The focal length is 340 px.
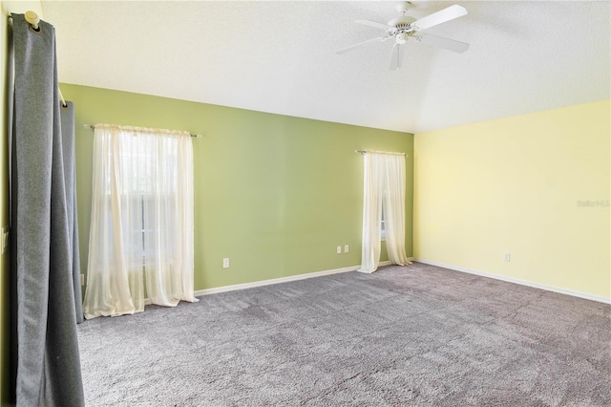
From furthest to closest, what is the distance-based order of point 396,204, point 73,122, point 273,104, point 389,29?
point 396,204
point 273,104
point 73,122
point 389,29

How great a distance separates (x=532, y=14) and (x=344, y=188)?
3.15m

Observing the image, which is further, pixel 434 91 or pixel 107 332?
pixel 434 91

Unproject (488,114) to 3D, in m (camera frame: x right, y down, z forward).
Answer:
(2.65, -1.29, 4.93)

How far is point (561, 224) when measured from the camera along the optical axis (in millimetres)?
4391

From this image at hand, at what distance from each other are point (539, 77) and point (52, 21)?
4893 mm

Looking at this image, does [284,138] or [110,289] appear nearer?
[110,289]

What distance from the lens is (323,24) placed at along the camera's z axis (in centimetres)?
321

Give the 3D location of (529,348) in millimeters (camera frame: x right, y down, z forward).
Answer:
(1841, 1189, 2799)

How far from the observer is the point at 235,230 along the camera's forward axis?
446 centimetres

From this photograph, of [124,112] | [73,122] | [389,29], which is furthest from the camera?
[124,112]

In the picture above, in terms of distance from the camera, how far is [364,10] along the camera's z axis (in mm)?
3014

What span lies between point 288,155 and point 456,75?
2.39 meters

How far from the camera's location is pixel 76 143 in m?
3.55

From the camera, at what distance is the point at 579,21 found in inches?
119

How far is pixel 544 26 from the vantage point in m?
3.12

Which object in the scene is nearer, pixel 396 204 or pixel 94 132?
pixel 94 132

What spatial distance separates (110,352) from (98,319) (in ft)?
2.78

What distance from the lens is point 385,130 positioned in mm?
5898

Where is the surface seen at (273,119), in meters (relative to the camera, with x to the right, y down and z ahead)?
(-0.45, -1.16, 4.74)

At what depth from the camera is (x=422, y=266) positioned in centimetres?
589

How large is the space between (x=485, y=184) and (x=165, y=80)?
4652 millimetres

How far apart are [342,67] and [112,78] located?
2.49 metres
